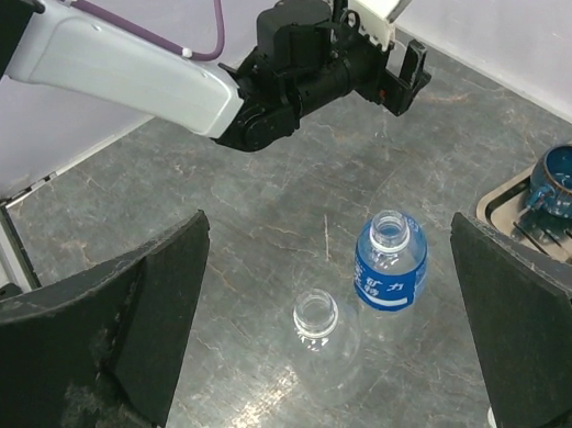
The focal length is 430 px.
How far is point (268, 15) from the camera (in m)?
0.395
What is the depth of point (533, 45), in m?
0.651
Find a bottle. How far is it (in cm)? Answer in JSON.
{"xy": [392, 244], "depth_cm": 32.9}
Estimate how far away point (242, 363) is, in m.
0.469
